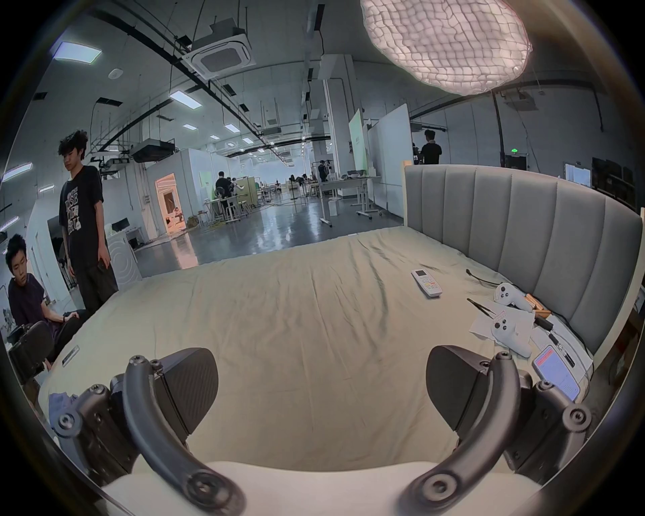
**farther from camera: the point at (208,348) or the point at (384,234)?**
the point at (384,234)

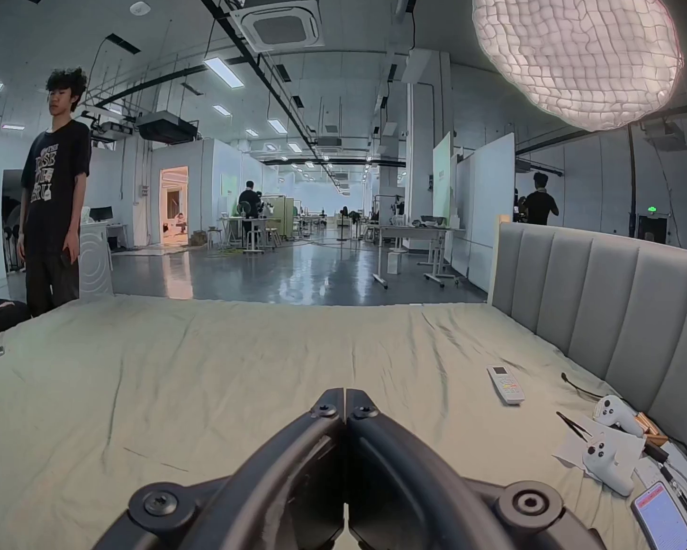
**farther from camera: the point at (563,275) or the point at (241,111)?**
the point at (241,111)

